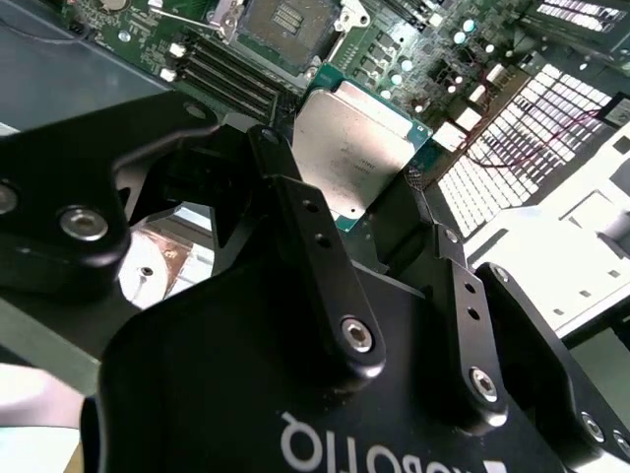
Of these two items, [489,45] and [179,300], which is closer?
[179,300]

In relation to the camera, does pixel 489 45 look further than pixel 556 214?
Yes

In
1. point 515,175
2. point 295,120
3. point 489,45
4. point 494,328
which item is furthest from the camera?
point 489,45

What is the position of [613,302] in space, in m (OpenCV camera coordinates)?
(0.383, 0.085, 0.490)

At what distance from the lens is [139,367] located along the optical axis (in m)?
0.056

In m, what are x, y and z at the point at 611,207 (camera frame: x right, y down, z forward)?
(0.307, -0.028, 0.396)

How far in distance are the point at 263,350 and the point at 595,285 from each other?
0.542 m

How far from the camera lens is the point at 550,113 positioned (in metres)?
0.238

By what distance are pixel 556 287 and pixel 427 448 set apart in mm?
497

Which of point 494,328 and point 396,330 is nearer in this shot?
point 396,330

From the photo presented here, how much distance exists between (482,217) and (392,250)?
0.137 m

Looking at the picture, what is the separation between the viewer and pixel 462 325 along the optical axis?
0.087 m

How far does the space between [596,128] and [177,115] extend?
20.2cm

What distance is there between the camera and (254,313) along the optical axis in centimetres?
7.2

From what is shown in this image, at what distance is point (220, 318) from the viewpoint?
68mm

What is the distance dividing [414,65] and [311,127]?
20.2 centimetres

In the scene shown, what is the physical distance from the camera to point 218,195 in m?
0.112

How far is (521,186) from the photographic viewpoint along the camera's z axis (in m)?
0.227

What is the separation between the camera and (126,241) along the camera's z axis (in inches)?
2.60

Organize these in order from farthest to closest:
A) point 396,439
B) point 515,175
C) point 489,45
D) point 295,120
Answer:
point 489,45
point 515,175
point 295,120
point 396,439

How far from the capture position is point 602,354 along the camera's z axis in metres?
1.657

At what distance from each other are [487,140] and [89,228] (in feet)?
0.931

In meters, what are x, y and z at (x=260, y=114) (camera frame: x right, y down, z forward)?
(-0.044, -0.100, 0.325)
